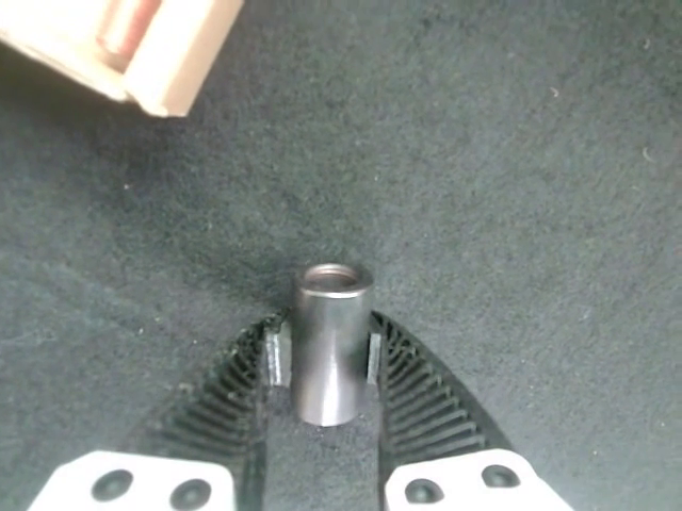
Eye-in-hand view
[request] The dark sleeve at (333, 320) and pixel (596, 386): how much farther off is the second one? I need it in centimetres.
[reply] ~5.1 centimeters
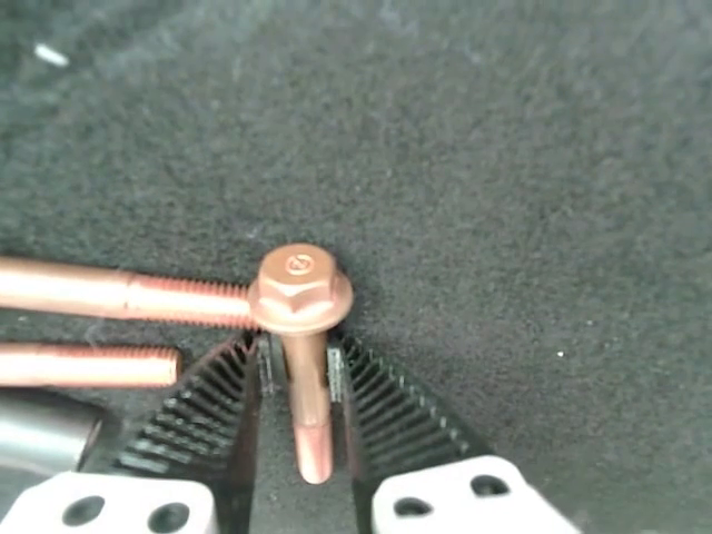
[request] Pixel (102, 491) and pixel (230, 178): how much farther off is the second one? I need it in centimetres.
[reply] ~3.7 centimeters
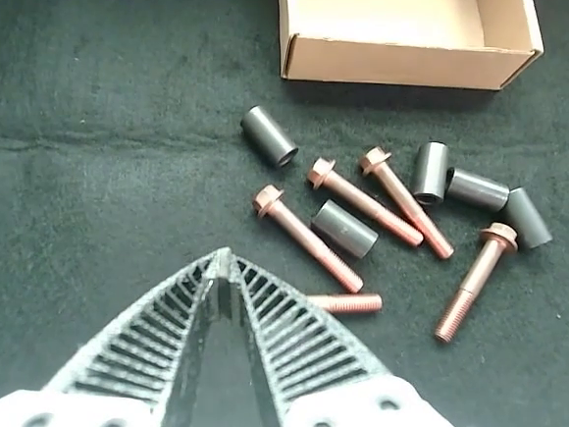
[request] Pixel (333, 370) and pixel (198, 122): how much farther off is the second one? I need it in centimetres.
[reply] ~16.6 centimeters
